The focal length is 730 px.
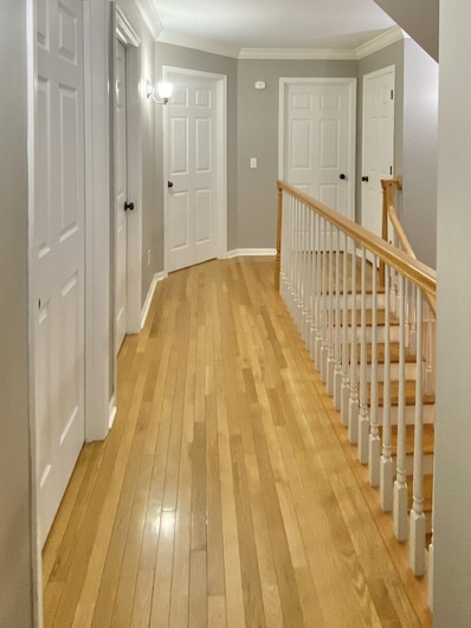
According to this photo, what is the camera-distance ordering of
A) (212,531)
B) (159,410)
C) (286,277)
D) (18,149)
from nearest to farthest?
1. (18,149)
2. (212,531)
3. (159,410)
4. (286,277)

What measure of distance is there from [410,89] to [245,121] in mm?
2200

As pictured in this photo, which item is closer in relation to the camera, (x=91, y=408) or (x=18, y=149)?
(x=18, y=149)

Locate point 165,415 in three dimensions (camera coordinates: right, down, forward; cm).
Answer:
(-36, 52, 373)

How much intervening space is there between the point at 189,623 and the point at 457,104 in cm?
169

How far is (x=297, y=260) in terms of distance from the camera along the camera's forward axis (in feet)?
17.4

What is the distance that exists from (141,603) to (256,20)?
209 inches

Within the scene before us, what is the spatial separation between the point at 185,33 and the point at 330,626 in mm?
6061

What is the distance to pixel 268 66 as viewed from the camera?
26.5 ft

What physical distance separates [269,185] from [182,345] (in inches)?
153

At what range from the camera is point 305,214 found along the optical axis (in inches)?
202

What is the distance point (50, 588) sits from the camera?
2.30 m

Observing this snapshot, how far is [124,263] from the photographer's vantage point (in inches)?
196

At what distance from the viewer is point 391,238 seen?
6.65 m

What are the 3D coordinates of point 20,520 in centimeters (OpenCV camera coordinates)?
(-54, 52, 184)

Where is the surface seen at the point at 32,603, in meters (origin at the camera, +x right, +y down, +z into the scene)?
(-0.54, 0.78, 1.96)

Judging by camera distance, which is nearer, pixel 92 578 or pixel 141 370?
pixel 92 578

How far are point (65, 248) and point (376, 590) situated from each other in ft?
5.42

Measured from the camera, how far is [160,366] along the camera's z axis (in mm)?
4511

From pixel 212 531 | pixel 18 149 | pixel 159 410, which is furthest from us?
pixel 159 410

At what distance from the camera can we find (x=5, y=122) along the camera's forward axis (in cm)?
164

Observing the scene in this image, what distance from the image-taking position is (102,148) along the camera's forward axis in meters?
3.19

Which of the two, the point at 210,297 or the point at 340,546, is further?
the point at 210,297
